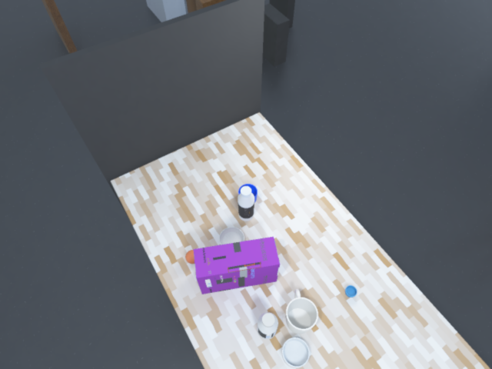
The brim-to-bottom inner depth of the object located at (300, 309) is 7.3 cm.
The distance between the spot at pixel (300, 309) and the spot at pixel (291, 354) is 11.3 cm.
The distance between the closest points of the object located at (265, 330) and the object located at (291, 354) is 3.2 cm.
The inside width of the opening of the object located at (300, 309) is 7.3 cm.
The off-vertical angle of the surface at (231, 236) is 89 deg.
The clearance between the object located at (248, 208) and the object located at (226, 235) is 3.7 cm.
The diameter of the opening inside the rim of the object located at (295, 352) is 6.2 cm.
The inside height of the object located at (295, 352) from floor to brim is 2.3 cm.
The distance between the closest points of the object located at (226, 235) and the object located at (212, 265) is 3.2 cm.
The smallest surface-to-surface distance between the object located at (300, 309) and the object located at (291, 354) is 1.2 cm.
